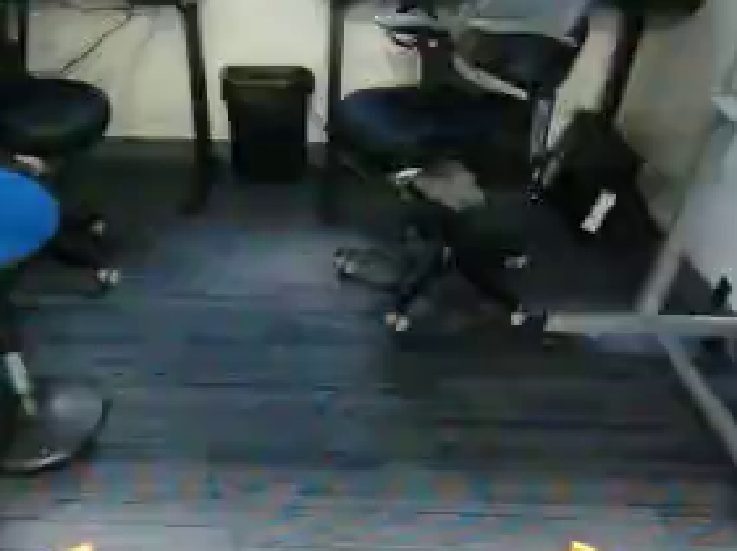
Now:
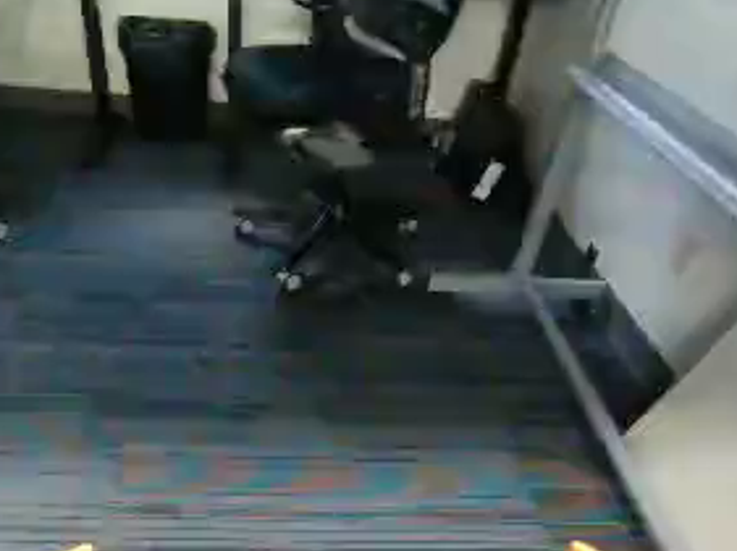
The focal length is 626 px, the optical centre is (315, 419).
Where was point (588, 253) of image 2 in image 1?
[719, 288]
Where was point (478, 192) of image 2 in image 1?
[588, 224]
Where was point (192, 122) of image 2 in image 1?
[291, 163]
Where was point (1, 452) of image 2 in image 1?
[122, 502]
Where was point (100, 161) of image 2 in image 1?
[201, 205]
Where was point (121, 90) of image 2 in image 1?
[223, 136]
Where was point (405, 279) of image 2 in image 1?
[518, 319]
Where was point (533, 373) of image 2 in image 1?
[667, 420]
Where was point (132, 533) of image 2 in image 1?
out of view
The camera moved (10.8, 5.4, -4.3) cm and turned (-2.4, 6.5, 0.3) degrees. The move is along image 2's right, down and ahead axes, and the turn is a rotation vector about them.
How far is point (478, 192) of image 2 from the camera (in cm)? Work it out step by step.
Same point in image 1: (588, 224)
Lens distortion: small
With the camera's turn undone = (588, 224) rotated by (2.4, -6.5, -0.3) degrees = (509, 202)
Disparity in x = 509 − 478 = 31 px
Pixels from centre = 509 − 315 = 194 px
Depth = (focal length × move right − pixels from centre × move ahead) ÷ disparity = (626 × 10.8 − 194 × (-4.3)) ÷ 31 = (6760.8 − (-834.2)) ÷ 31 = 7595 ÷ 31 = 245.0 cm
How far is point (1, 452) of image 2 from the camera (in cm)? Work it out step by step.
Same point in image 1: (122, 502)
Lens distortion: small
With the camera's turn undone = (122, 502) rotated by (2.4, -6.5, -0.3) degrees = (43, 480)
Disparity in x = 43 − 1 = 42 px
Pixels from centre = 43 − 315 = -272 px
Depth = (focal length × move right − pixels from centre × move ahead) ÷ disparity = (626 × 10.8 − (-272) × (-4.3)) ÷ 42 = (6760.8 − 1169.6) ÷ 42 = 5591.2 ÷ 42 = 133.1 cm
